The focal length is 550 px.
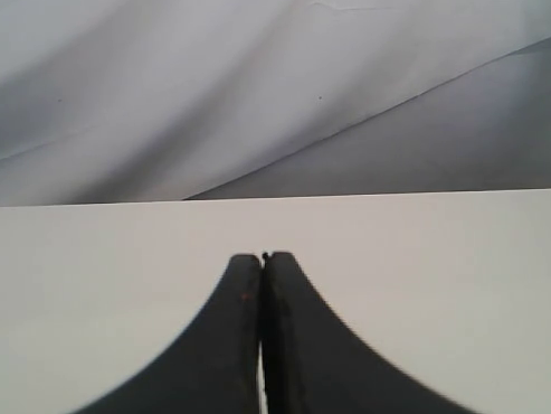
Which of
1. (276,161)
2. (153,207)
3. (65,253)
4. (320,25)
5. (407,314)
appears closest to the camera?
(407,314)

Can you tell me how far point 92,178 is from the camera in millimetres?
929

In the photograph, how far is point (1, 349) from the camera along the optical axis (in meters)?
0.451

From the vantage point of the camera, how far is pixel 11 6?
820 mm

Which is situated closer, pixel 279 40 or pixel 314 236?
pixel 314 236

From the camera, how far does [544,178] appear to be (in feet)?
3.428

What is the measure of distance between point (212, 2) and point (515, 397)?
0.681 m

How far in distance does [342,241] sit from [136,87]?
18.11 inches

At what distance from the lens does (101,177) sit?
930 mm

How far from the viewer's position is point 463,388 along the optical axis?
0.415m

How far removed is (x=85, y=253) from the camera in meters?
0.586

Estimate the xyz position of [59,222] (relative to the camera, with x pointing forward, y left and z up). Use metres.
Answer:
(0.652, 0.257, -0.018)

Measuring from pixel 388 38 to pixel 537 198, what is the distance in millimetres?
353

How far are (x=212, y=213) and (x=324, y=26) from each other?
0.392m

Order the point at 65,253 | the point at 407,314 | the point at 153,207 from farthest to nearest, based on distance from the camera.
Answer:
the point at 153,207 > the point at 65,253 > the point at 407,314

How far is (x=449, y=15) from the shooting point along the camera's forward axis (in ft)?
2.919

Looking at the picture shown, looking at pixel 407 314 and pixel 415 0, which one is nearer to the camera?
pixel 407 314

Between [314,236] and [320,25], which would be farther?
[320,25]

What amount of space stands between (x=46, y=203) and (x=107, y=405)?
0.954 metres

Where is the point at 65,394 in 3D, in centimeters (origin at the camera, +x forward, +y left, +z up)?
(40.8, 15.3, -13.5)

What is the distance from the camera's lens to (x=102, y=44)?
2.776 ft

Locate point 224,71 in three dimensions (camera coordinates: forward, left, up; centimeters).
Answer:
(88.1, 8.4, 22.1)

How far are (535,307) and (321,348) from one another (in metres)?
0.484
